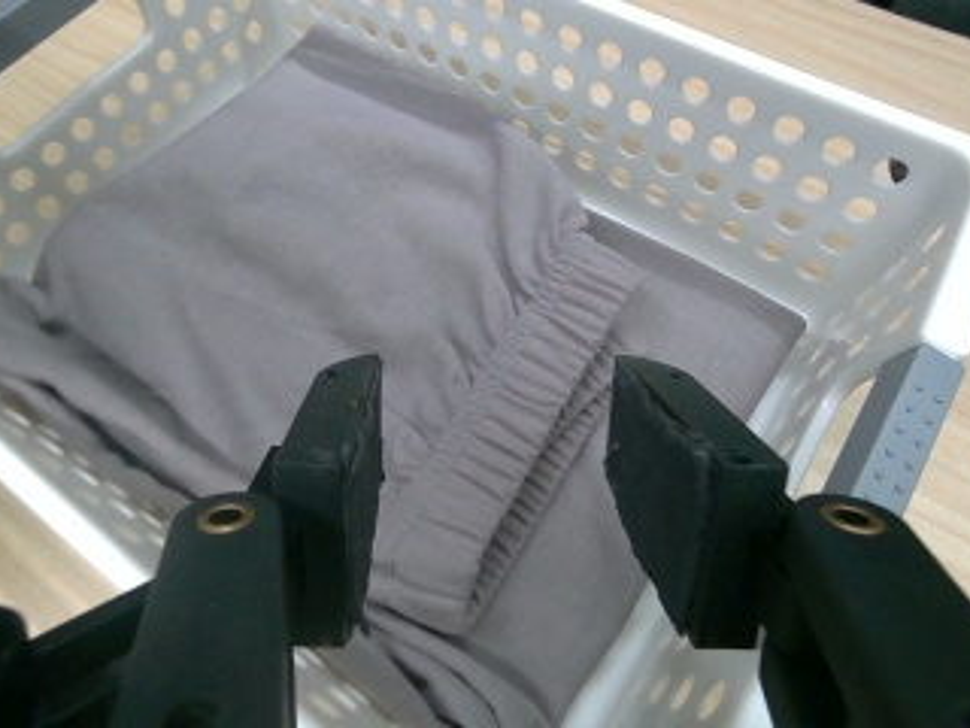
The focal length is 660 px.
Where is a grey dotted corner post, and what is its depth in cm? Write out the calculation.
Location: (901, 423)
Edge pixels: (860, 410), (932, 443)
Apparent size = √((932 − 860)² + (443 − 410)²) = 79 px
True size ≈ 1.7 cm
Depth = focal length × true size / apparent size = 660 × 1.7 / 79 = 14.2 cm
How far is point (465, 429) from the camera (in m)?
0.202
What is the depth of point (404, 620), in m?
0.184
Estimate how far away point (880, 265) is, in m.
0.202
